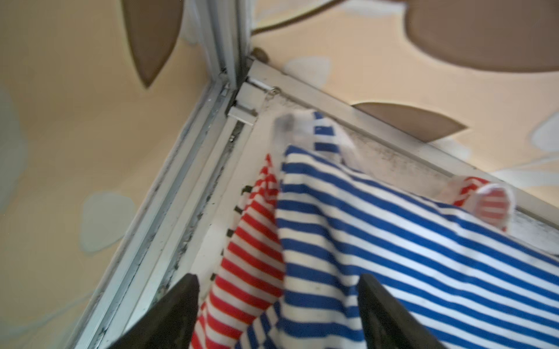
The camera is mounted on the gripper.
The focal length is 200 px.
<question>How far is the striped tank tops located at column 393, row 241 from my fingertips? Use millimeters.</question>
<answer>67 mm</answer>
